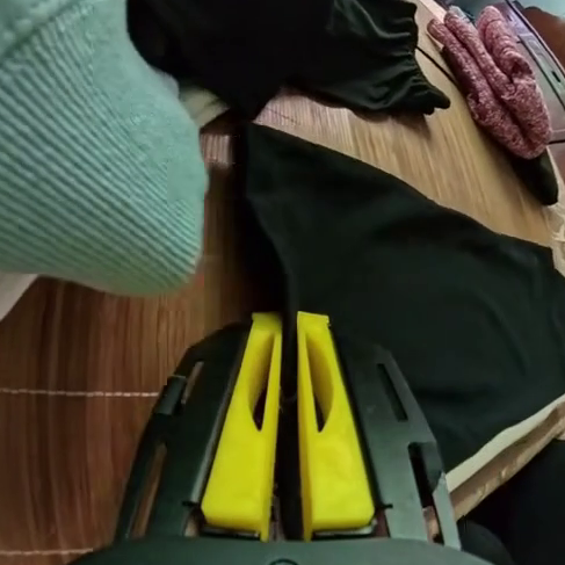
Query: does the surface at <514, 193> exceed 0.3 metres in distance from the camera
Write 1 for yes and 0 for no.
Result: 1
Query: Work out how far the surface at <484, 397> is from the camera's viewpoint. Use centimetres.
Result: 30.8
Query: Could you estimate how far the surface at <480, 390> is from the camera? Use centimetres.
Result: 30.7
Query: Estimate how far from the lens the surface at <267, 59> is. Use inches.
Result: 8.3
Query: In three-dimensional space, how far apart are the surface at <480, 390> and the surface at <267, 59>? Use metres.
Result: 0.370
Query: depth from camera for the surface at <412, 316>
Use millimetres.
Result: 283
